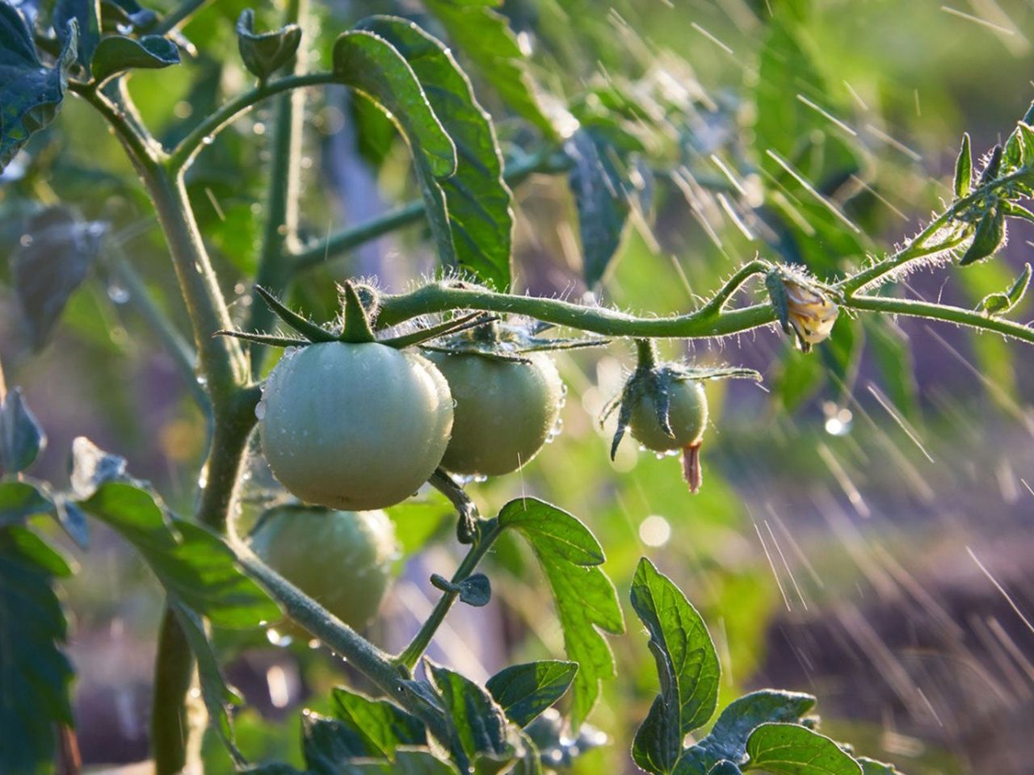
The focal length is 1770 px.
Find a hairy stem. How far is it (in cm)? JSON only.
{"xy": [569, 313], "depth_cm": 37.7}
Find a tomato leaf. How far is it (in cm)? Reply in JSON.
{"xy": [472, 151], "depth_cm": 43.8}
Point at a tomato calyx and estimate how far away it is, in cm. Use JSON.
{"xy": [350, 324], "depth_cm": 38.0}
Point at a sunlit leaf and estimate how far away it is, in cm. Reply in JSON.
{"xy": [573, 591], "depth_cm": 42.6}
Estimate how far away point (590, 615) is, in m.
0.429
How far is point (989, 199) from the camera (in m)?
0.359
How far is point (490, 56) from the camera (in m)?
0.525
